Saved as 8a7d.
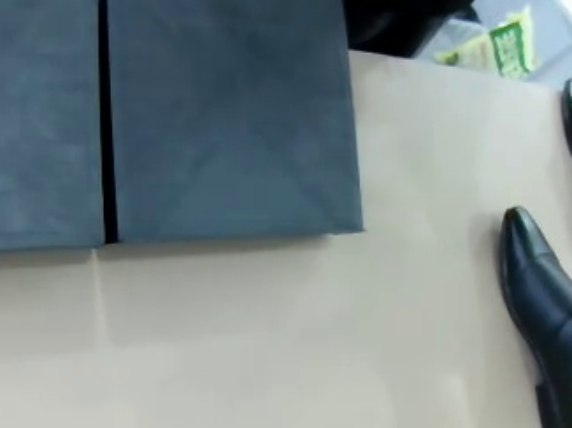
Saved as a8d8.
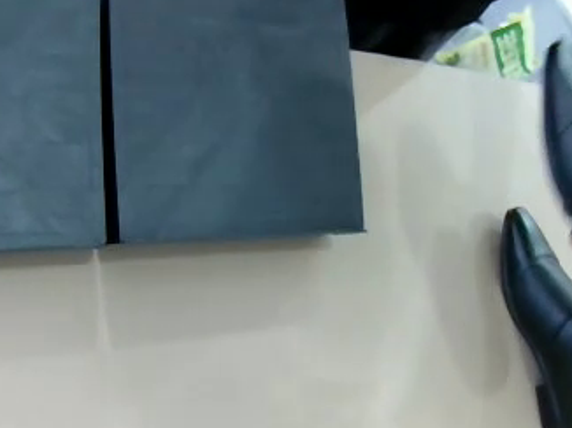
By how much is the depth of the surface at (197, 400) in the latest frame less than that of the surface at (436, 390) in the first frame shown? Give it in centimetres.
11.0 centimeters

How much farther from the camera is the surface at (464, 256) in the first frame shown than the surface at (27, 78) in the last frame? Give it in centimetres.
25.4 centimeters

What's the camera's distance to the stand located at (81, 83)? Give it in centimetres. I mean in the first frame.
43.5 centimeters

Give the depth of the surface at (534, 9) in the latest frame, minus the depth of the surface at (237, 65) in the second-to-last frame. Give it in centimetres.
142.2 centimeters

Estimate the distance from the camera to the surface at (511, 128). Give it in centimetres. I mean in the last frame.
79.5 centimeters

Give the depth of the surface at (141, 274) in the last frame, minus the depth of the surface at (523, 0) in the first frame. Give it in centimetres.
-155.7 centimeters

